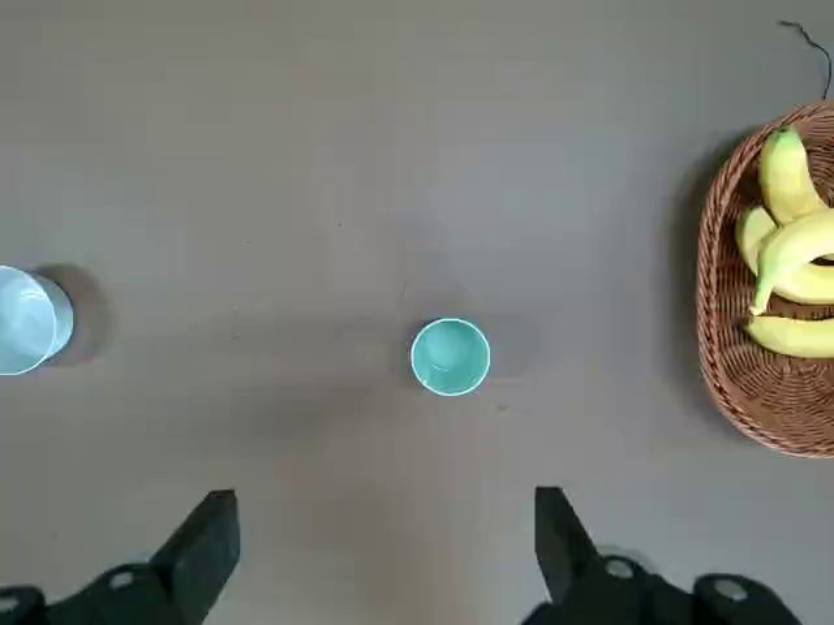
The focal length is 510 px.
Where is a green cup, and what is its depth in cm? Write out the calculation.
Location: (450, 350)
Edge pixels: (411, 356), (489, 356)
Size in the image = 489 − 411 = 78 px
Real size ≈ 8.2 cm
Depth = focal length × real size / size in the image = 510 × 8.2 / 78 = 53.6 cm
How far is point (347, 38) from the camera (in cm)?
53.8
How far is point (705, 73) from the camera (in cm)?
53.1
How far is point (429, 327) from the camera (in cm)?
54.5
